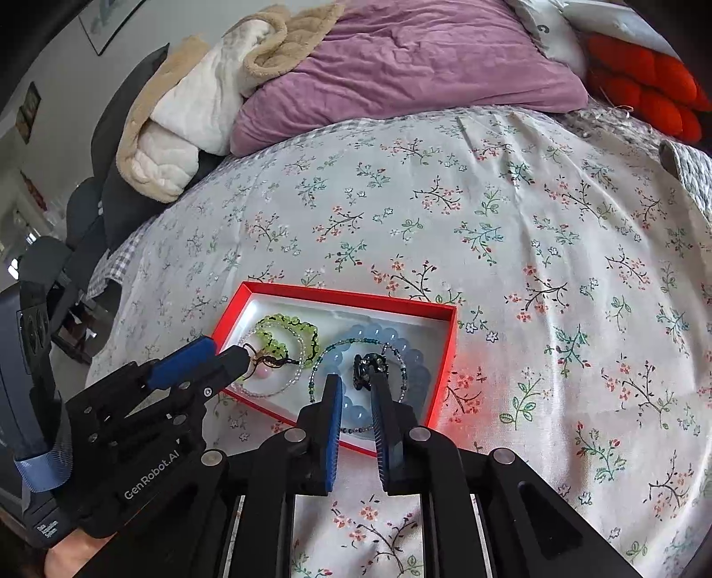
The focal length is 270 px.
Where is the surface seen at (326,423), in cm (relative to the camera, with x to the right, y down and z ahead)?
(-1.0, 3.7, 8.6)

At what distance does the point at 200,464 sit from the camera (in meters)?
0.06

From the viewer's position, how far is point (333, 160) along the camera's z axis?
13.13 inches

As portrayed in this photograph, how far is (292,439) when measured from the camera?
0.07 m

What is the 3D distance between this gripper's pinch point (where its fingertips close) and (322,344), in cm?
6.4

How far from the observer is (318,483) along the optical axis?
64 millimetres

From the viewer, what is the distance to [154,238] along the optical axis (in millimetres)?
506

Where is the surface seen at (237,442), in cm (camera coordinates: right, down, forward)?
(-10.2, 11.0, 20.0)

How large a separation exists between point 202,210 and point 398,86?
43.4 cm

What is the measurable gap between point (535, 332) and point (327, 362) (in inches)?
5.96

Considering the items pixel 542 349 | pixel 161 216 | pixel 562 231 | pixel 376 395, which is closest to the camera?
pixel 376 395

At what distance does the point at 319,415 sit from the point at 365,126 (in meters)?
0.46

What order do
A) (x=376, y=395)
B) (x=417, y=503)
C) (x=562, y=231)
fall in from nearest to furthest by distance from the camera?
(x=376, y=395), (x=417, y=503), (x=562, y=231)

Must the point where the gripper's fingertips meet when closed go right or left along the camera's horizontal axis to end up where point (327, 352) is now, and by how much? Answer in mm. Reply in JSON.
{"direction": "left", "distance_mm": 20}

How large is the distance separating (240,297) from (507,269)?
23.0 centimetres

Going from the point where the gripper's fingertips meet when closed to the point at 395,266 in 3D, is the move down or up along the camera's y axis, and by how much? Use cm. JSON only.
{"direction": "up", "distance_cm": 7.8}

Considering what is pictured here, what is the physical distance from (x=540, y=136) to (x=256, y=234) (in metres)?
0.39

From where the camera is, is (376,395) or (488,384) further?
(488,384)

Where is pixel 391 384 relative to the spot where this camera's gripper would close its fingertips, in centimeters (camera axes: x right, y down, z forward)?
(1.9, 0.5, 2.3)

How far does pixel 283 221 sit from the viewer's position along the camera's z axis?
326 millimetres

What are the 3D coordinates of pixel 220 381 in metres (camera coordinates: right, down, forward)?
(-0.073, 0.037, 0.131)

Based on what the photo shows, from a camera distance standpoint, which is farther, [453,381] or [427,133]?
[427,133]

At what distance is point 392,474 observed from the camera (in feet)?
0.22

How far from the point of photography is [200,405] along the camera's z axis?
0.11 metres

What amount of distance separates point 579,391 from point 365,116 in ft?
1.77

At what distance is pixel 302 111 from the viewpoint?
1.444 feet
